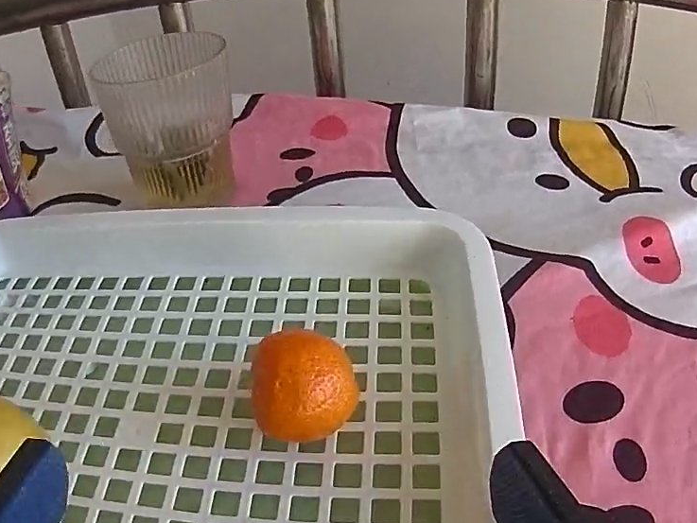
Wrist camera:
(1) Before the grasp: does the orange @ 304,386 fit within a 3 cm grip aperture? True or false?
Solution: False.
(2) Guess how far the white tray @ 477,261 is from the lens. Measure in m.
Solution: 0.266 m.
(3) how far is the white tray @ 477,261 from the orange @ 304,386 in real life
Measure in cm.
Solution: 11.3 cm.
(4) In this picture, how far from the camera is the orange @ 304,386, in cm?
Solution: 21.2 cm.
